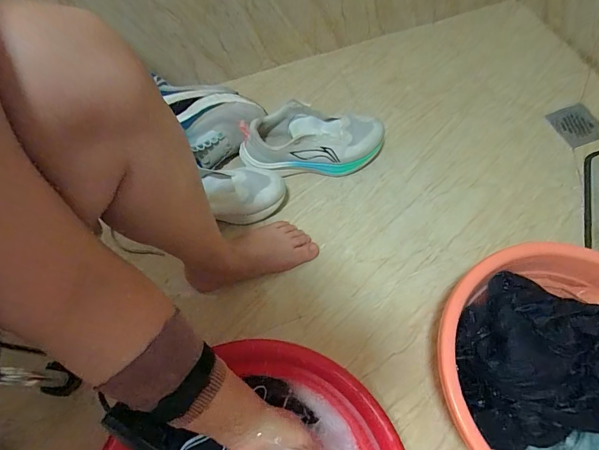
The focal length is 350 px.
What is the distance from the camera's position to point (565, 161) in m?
0.697

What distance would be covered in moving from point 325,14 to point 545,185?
64.4 cm

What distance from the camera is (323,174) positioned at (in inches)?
28.00

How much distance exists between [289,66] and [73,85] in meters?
0.663

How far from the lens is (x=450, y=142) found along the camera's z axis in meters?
0.724

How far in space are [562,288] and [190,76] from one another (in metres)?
0.834

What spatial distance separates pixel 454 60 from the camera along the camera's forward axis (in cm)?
80.4

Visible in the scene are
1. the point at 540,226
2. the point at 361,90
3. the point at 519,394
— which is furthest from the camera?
the point at 361,90

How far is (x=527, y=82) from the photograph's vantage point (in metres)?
0.789

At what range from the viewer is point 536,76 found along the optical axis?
0.795m

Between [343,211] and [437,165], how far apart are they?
8.44 inches

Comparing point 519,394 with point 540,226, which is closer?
point 519,394

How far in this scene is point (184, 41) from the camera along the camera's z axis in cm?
75.1

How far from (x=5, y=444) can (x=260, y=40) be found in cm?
87.6

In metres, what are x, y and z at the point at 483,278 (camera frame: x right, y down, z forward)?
(0.265, 0.077, 0.495)

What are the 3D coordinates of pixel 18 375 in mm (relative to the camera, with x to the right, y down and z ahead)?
(-373, 201, 467)

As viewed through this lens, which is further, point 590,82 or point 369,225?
point 590,82

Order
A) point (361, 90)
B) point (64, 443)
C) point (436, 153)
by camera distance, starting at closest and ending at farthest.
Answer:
1. point (64, 443)
2. point (436, 153)
3. point (361, 90)

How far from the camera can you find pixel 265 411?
38.0cm

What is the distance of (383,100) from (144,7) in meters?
0.507

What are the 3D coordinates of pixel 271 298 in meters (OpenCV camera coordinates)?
(-0.048, 0.130, 0.610)

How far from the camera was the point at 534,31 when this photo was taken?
0.850 m

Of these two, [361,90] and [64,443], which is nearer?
[64,443]
